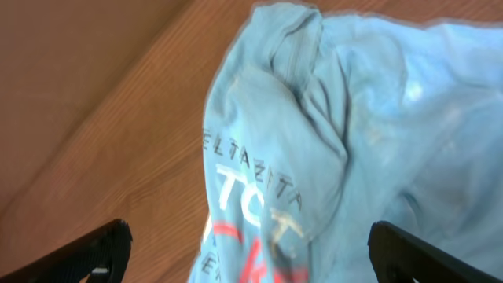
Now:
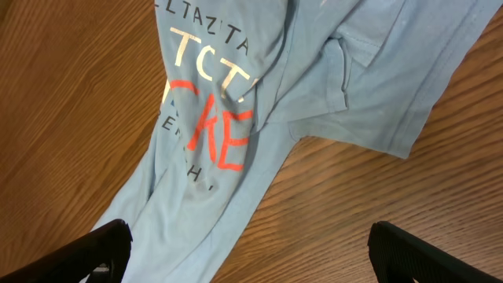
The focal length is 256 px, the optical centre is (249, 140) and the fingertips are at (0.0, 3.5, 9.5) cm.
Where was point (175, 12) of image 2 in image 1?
[223, 154]
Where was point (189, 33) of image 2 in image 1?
[235, 174]
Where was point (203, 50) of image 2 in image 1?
[249, 193]
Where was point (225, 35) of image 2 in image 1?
[276, 188]
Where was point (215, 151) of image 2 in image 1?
out of view
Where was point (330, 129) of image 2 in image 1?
out of view
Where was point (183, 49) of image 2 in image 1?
[229, 190]
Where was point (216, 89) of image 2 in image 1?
[264, 240]
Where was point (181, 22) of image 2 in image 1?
[228, 162]
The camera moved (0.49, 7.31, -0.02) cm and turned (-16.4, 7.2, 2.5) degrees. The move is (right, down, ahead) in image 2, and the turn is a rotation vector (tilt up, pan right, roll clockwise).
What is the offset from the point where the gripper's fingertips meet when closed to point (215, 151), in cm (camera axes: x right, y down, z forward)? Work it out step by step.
Same point in image 1: out of view, so can't triangulate
Depth by eye ≈ 25.8 cm
Right of the camera = (x - centre x) × depth / focal length = (215 - 249) × 25.8 / 256 = -3.4 cm
Down from the camera = (y - centre y) × depth / focal length = (151 - 140) × 25.8 / 256 = 1.1 cm
Offset = (right, down, depth) - fingertips = (-3.4, 1.1, 25.8) - (0.0, 3.5, 9.5) = (-3.4, -2.4, 16.3) cm
Would closing now pinch that exact spot? no
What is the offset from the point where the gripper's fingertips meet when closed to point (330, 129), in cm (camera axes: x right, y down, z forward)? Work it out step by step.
Same point in image 1: out of view, so can't triangulate
Depth by eye ≈ 22.4 cm
Right of the camera = (x - centre x) × depth / focal length = (330 - 249) × 22.4 / 256 = 7.1 cm
Down from the camera = (y - centre y) × depth / focal length = (129 - 140) × 22.4 / 256 = -1.0 cm
Offset = (right, down, depth) - fingertips = (7.1, -1.0, 22.4) - (0.0, 3.5, 9.5) = (7.1, -4.5, 12.9) cm
Would closing now pinch that exact spot? no
